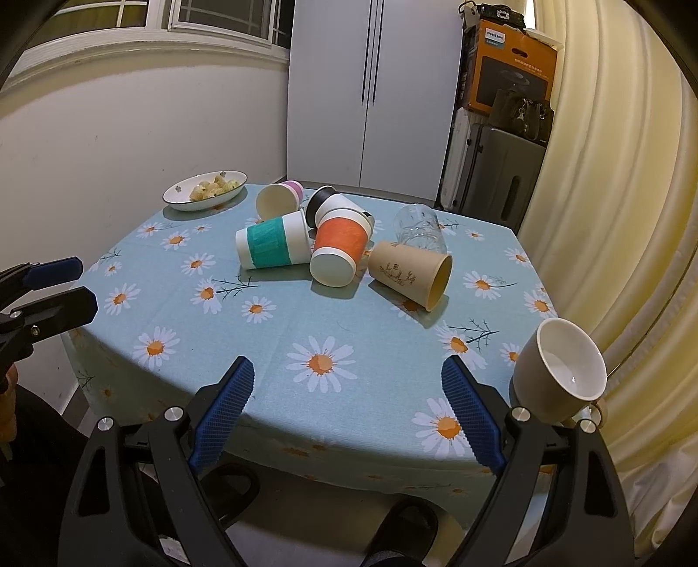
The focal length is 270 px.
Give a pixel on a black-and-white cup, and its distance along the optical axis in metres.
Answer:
(330,205), 0.382 metres

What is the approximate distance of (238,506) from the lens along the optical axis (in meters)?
0.377

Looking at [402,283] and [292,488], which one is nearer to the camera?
[402,283]

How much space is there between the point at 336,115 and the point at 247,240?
145.6 centimetres

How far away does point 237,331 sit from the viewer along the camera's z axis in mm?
270

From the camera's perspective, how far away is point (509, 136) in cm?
83.0

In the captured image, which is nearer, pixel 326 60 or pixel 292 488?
pixel 292 488

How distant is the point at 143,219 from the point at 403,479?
0.969 meters

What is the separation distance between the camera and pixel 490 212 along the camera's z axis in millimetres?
1075

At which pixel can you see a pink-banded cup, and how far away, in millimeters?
(279, 199), 420 millimeters

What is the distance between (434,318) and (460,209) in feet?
3.700

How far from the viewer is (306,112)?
1391 millimetres

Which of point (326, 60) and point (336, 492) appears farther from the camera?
point (326, 60)

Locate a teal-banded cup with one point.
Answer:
(275,243)

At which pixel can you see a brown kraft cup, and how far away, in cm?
(410, 274), 28.8 cm

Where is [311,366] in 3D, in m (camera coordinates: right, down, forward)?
(-0.032, 0.073, 0.246)

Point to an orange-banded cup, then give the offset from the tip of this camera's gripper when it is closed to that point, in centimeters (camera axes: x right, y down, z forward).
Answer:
[338, 252], offset (-0.9, -7.9, 17.1)

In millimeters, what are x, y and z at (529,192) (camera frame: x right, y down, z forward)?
(832, -439, 948)

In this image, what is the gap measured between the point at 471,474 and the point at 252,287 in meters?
0.327

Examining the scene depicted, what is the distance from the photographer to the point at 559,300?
2.815ft

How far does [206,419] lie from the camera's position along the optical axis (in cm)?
7.0

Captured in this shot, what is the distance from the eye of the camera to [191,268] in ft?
1.135

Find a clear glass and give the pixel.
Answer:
(419,229)
